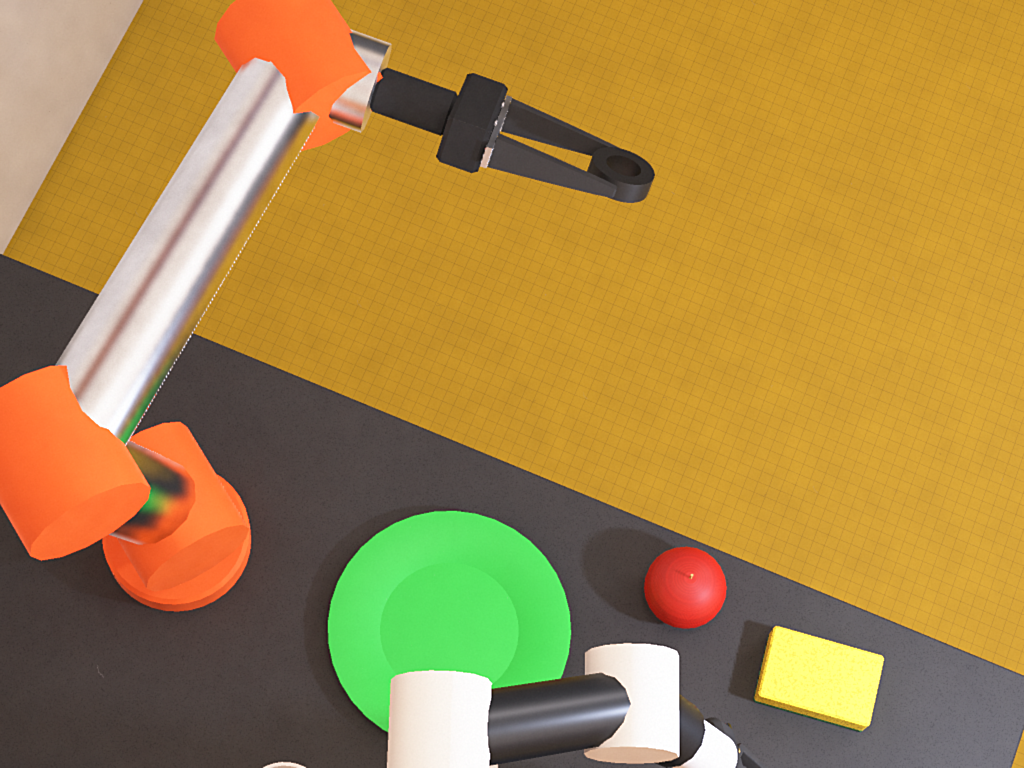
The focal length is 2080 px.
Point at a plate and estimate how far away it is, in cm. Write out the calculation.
Position in the image: (446, 608)
Edges: (329, 645), (556, 575)
Apparent span = √((556 - 329)² + (645 - 575)²) = 238 px
Actual span ≈ 22.5 cm
Distance = focal length × actual span / apparent span = 2080 × 22.5 / 238 = 196.6 cm
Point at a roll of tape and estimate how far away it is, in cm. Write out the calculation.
Position in the image: (623, 173)
Edges: (590, 163), (650, 186)
Apparent span = √((650 - 590)² + (186 - 163)²) = 64 px
Actual span ≈ 5.5 cm
Distance = focal length × actual span / apparent span = 2080 × 5.5 / 64 = 178.8 cm
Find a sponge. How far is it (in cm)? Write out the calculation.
Position in the image: (818, 679)
Edges: (762, 663), (875, 695)
Apparent span = √((875 - 762)² + (695 - 663)²) = 117 px
Actual span ≈ 10.9 cm
Distance = focal length × actual span / apparent span = 2080 × 10.9 / 117 = 193.8 cm
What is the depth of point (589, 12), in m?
3.122
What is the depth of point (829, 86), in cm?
310.2
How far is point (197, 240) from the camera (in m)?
1.680
